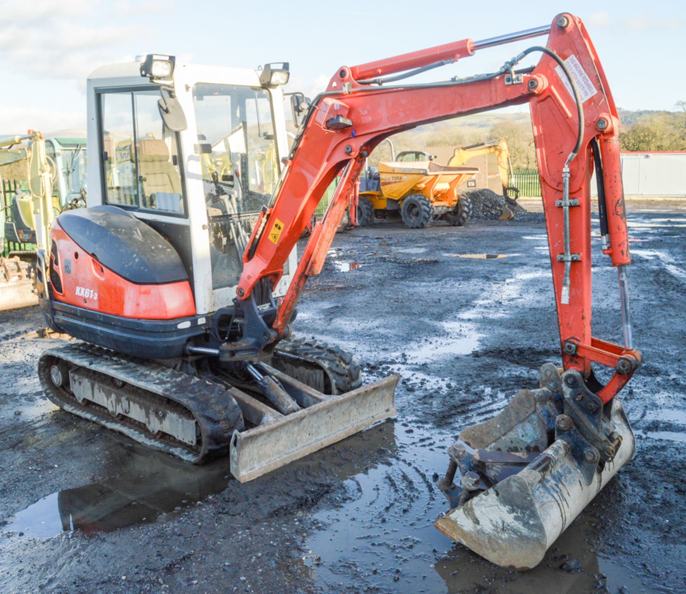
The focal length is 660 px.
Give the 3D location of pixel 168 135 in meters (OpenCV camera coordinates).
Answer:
(-1.27, -1.17, 4.82)

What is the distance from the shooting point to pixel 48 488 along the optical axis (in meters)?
4.51

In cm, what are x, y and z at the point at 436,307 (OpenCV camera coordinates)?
(138, 15, 984)

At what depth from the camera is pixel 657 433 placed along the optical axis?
5.08 meters

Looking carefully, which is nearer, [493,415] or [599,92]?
[599,92]

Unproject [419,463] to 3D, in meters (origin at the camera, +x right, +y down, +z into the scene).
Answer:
(0.55, 1.18, 4.73)

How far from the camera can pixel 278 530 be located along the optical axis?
12.8 feet

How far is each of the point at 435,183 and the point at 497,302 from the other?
37.1 ft

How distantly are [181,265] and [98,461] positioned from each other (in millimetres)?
1567

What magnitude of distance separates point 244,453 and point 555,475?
1.98 m

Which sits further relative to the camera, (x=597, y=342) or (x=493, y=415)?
(x=493, y=415)

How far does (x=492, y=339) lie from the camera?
794cm

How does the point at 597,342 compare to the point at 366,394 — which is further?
the point at 366,394

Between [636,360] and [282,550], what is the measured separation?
7.16 feet

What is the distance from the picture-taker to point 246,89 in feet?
17.1

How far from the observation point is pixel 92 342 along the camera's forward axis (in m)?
5.39

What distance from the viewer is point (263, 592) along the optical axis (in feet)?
10.9

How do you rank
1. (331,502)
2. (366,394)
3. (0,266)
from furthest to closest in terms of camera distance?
(0,266)
(366,394)
(331,502)

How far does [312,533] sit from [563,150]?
259 cm

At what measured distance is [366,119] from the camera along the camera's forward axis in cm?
424

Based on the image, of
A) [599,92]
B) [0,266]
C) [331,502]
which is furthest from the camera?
[0,266]

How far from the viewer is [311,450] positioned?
15.9ft

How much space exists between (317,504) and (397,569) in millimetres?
831
